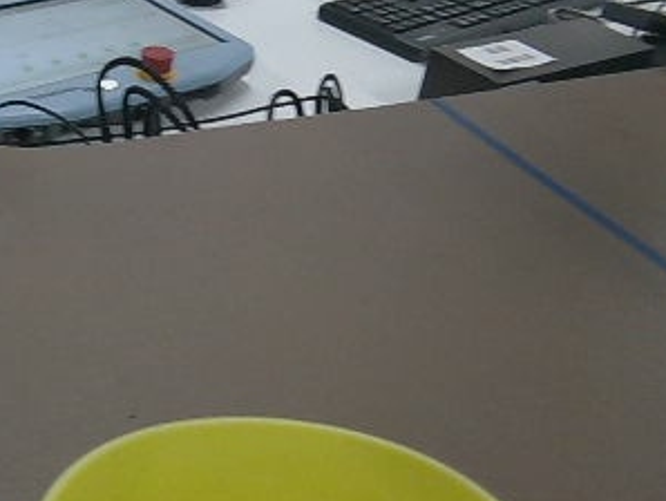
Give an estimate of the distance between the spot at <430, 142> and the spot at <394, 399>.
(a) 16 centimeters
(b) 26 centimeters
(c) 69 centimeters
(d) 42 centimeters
(b) 26 centimeters
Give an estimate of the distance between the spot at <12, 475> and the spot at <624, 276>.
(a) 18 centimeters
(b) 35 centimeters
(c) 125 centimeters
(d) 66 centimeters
(b) 35 centimeters
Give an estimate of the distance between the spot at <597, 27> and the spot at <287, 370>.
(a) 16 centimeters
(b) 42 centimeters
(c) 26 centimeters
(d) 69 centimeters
(d) 69 centimeters
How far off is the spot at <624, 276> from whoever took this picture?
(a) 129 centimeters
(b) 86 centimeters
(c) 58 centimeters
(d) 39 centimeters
(c) 58 centimeters
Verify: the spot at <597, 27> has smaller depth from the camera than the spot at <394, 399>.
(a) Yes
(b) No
(b) No
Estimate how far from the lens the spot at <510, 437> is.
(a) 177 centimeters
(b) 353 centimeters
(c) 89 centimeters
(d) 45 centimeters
(d) 45 centimeters
